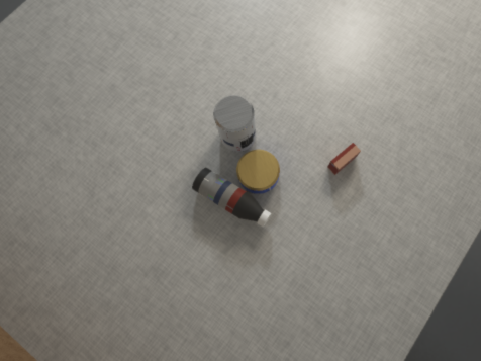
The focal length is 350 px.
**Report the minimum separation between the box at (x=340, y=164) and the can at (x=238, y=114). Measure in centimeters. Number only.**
16.0

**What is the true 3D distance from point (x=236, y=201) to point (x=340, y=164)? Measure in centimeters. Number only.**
21.2

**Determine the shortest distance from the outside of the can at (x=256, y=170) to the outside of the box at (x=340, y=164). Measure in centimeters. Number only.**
9.9

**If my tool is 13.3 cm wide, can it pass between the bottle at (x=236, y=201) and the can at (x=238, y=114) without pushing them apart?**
No.

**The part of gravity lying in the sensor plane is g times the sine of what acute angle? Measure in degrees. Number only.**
16

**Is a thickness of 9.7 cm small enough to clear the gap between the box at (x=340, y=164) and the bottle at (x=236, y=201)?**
Yes.

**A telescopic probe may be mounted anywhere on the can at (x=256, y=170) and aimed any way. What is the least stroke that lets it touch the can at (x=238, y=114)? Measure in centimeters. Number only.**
1.5

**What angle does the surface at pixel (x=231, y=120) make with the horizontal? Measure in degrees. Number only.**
0

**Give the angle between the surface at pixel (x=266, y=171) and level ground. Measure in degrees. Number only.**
0

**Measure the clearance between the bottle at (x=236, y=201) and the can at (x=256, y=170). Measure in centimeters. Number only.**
0.7

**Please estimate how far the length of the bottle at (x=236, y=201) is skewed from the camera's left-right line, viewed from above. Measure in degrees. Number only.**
33

